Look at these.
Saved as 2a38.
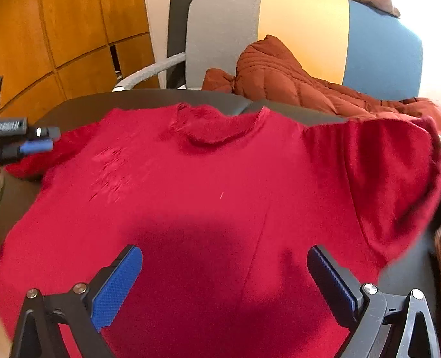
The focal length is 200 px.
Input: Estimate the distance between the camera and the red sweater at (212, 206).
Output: 17.2 cm
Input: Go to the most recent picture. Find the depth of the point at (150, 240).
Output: 15.1 cm
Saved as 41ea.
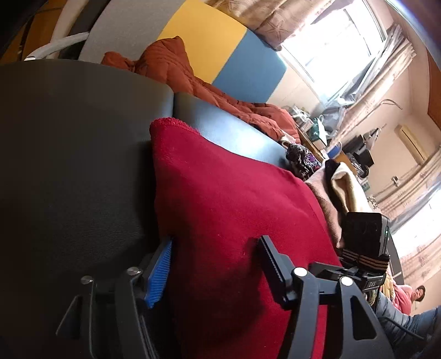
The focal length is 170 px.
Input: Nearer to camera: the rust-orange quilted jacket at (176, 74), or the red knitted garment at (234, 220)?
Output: the red knitted garment
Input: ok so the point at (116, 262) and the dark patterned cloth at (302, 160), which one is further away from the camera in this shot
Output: the dark patterned cloth at (302, 160)
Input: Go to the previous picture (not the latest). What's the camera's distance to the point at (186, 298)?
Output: 11.7 cm
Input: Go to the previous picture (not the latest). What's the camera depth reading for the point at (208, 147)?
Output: 22.8 cm
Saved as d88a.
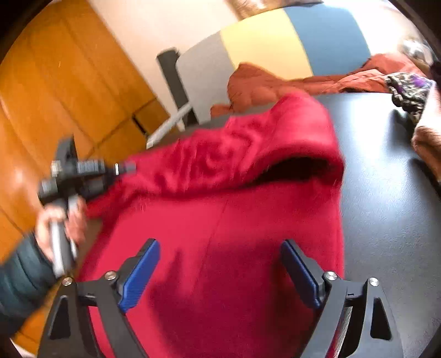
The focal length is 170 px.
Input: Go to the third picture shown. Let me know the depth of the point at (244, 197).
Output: 17.2 cm
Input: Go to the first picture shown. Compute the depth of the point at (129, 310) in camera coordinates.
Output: 10.8 cm
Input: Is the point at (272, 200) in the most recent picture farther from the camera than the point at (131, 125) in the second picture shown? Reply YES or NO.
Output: NO
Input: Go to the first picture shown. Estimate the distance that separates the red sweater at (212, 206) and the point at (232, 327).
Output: 10.1 cm
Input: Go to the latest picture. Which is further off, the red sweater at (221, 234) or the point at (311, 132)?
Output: the red sweater at (221, 234)
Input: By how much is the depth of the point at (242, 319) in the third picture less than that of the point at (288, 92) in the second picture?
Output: 109.1 cm
